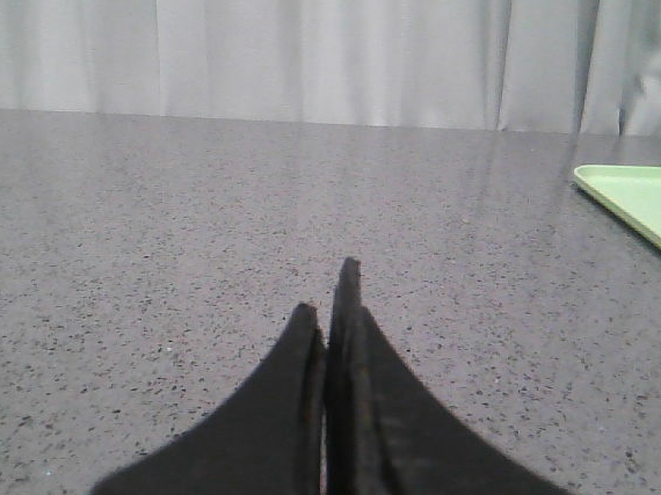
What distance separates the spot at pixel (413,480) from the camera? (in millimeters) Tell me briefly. That's 63 mm.
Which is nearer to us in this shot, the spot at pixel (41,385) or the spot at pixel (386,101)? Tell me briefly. The spot at pixel (41,385) is closer to the camera.
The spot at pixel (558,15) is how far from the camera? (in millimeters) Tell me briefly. I'd estimate 683 mm.
